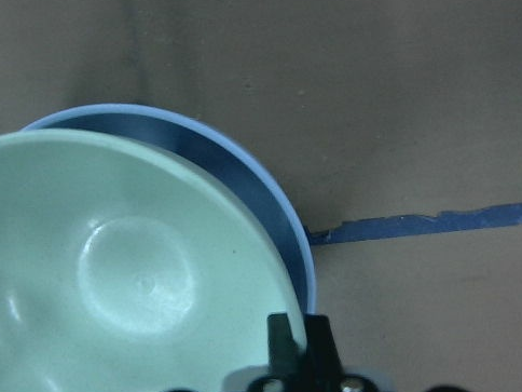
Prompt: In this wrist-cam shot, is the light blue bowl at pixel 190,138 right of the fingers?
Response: No

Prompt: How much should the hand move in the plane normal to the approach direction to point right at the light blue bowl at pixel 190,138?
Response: 4.2 cm to the left; 6.5 cm up

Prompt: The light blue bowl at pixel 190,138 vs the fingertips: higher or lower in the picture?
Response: Higher

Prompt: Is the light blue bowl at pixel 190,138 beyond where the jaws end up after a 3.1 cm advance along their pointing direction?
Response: Yes

